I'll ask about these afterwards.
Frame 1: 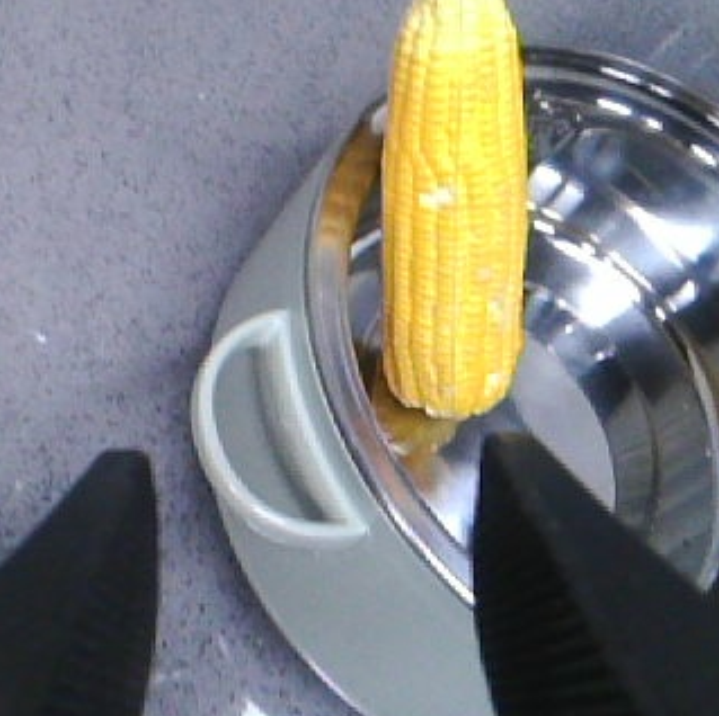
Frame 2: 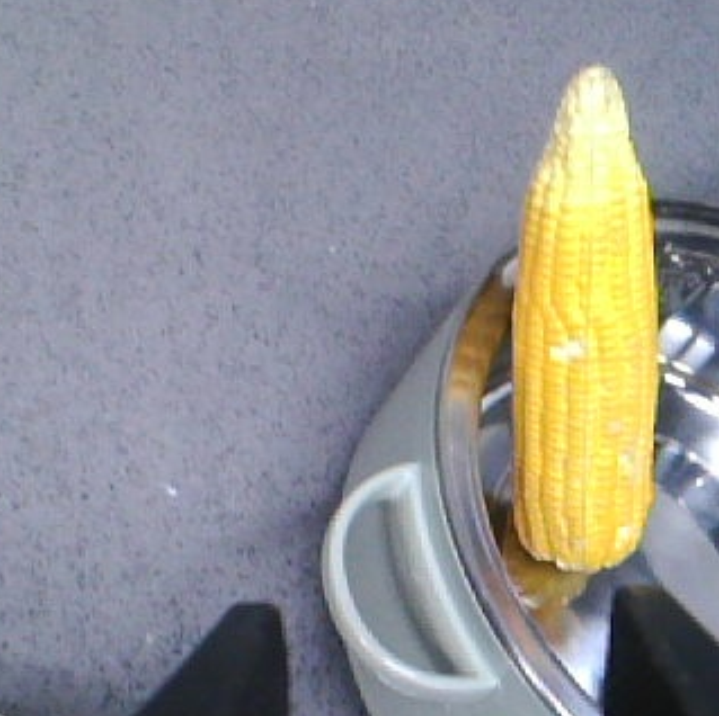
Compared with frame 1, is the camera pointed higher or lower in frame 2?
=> Higher.
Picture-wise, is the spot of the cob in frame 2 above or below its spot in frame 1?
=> Below.
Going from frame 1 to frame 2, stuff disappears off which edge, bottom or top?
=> Bottom.
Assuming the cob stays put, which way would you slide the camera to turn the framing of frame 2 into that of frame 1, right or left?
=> Right.
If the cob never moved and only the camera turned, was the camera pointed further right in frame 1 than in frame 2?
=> Yes.
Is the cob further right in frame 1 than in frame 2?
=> No.
